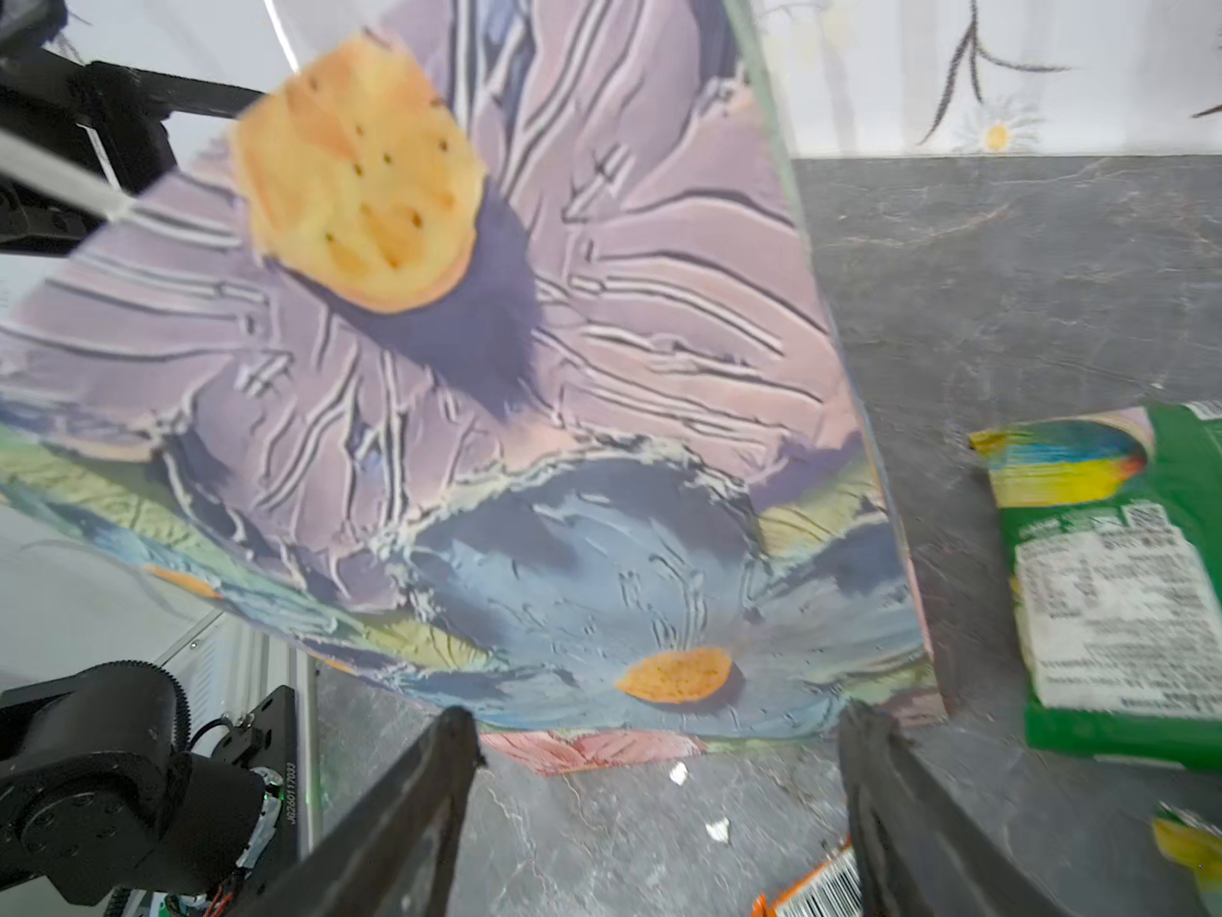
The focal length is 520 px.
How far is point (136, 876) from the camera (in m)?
0.270
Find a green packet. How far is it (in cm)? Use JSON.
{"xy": [1184, 517], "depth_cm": 19.7}
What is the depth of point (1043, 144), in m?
0.455
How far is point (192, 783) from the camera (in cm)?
30.2
